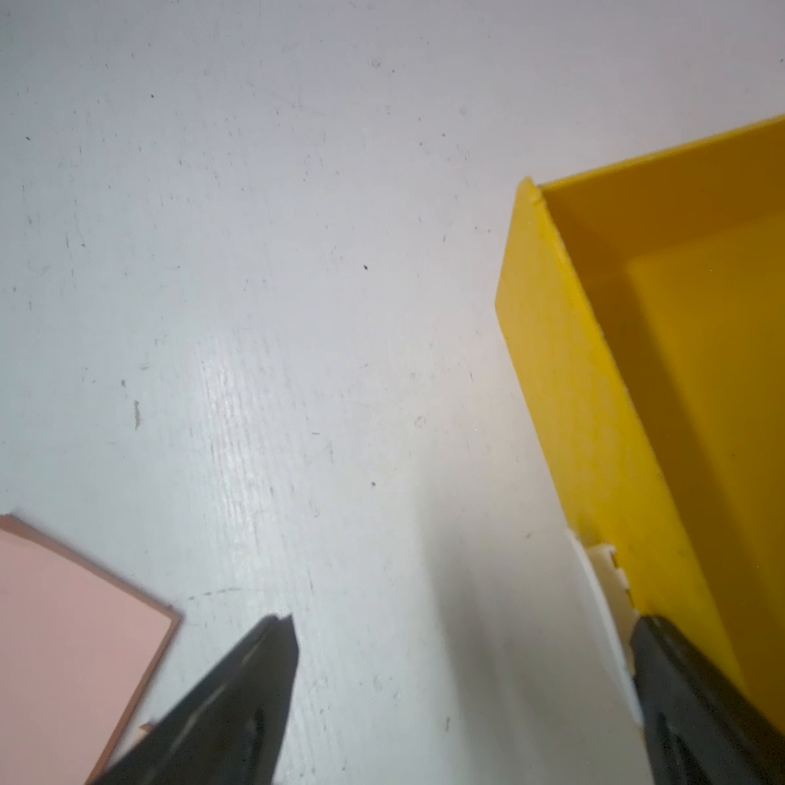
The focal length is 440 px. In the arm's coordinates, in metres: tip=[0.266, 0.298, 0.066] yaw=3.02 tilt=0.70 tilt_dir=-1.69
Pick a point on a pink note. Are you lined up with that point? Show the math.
Pink note: at (12, 691)
Going straight down, the gripper lands at: (456, 590)
Gap right in the picture ~ -0.149 m
Gap up in the picture ~ -0.031 m
Picture right, in the arm's axes = (cos(yaw), sin(yaw)) = (cos(3.02), sin(3.02)) = (-0.993, 0.121)
Picture up, in the arm's axes = (-sin(yaw), cos(yaw)) = (-0.121, -0.993)
Move = gap right * picture right + gap up * picture up = -0.149 * (-0.993, 0.121) + (-0.031) * (-0.121, -0.993) = (0.152, 0.013) m
New position = tip + move = (0.266, 0.298) + (0.152, 0.013) = (0.418, 0.311) m
Length of the move = sqrt(0.152**2 + 0.013**2) = 0.153 m
Lined up (within 0.02 m)? 0.153 >= 0.02, so no
